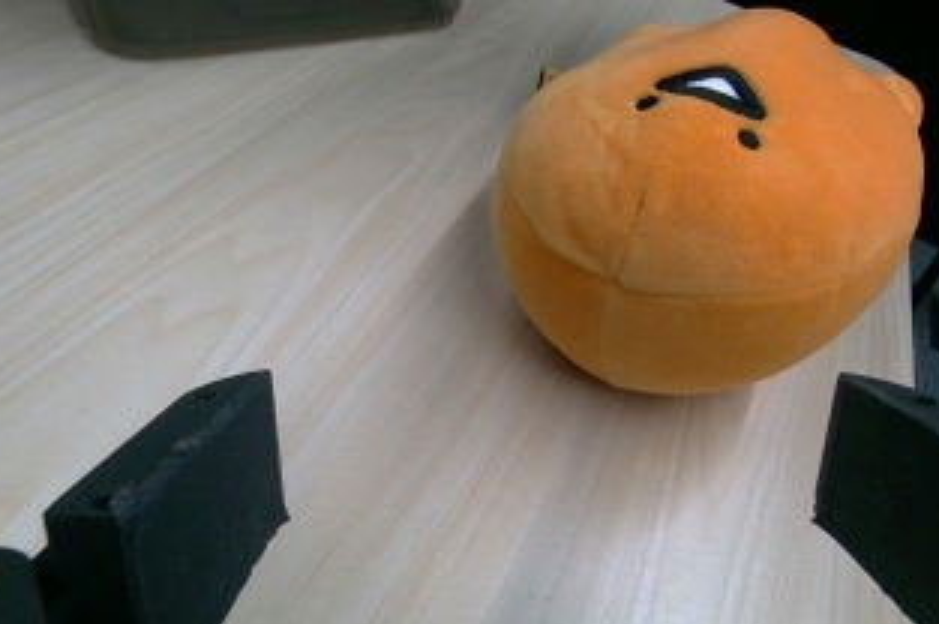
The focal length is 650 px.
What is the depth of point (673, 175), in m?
0.15
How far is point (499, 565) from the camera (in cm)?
17.8
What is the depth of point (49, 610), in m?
0.06
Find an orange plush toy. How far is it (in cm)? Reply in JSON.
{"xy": [709, 175], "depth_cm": 15.3}
